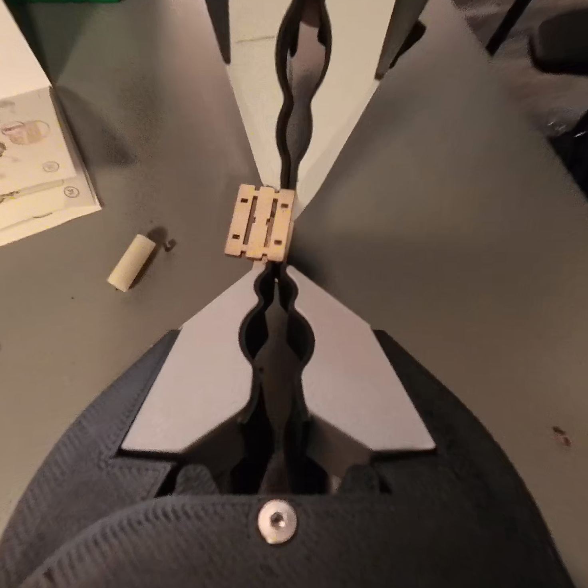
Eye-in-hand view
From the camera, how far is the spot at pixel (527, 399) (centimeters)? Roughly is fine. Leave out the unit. 16
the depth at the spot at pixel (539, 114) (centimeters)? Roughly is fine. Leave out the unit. 118
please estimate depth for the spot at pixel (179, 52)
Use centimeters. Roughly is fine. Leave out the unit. 20
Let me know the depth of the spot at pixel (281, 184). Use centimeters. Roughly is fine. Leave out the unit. 15
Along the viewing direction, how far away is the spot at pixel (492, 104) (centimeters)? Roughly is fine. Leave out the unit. 22
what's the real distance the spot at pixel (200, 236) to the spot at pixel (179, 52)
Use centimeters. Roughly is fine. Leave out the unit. 13
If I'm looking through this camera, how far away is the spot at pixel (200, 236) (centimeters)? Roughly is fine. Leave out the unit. 16
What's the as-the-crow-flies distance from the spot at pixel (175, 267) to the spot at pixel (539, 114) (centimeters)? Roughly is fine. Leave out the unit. 150
